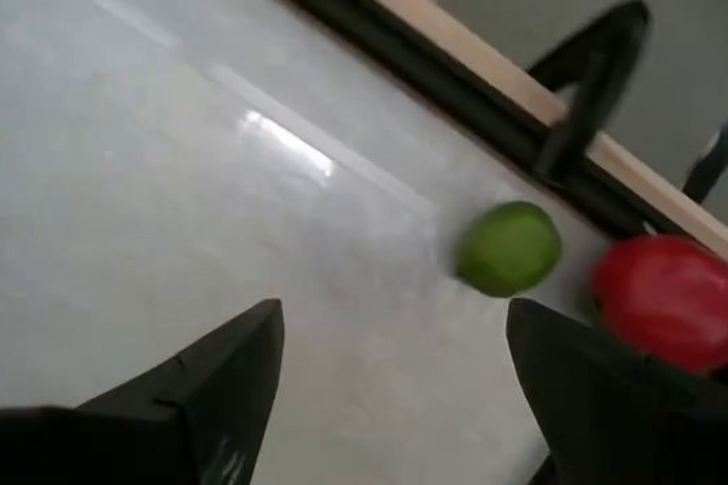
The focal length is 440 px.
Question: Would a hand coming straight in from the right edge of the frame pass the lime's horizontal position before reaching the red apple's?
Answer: No

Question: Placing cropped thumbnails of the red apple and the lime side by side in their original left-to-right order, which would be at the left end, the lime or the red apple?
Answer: The lime

